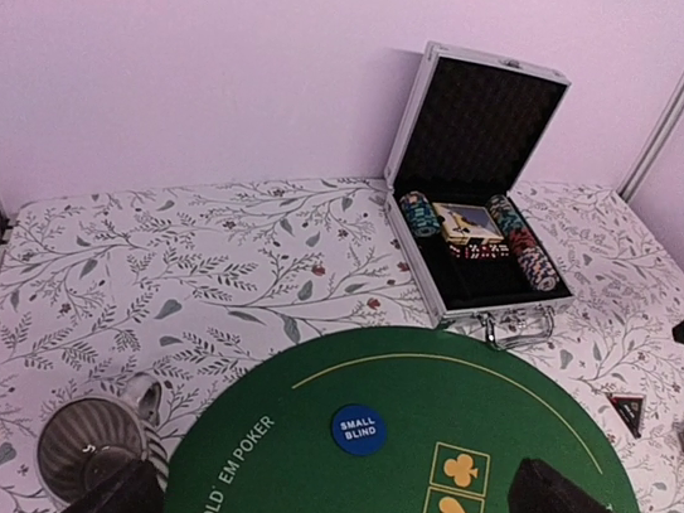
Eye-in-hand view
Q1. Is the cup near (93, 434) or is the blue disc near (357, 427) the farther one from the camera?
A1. the blue disc

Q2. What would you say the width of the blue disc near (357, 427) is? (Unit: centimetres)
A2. approx. 4.9 centimetres

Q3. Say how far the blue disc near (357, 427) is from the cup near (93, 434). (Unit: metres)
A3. approx. 0.224 metres

